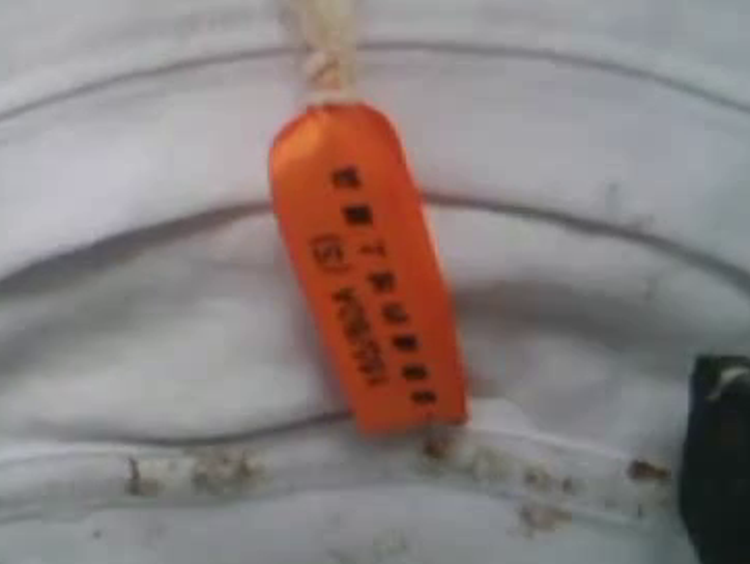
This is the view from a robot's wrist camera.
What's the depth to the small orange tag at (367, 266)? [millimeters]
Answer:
108 millimeters, roughly.
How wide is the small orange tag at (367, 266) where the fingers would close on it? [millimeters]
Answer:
I'd estimate 15 millimeters.
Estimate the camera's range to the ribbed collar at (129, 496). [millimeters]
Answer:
Roughly 135 millimeters from the viewpoint.
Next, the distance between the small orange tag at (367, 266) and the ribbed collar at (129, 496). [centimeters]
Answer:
Roughly 5.1 centimeters.
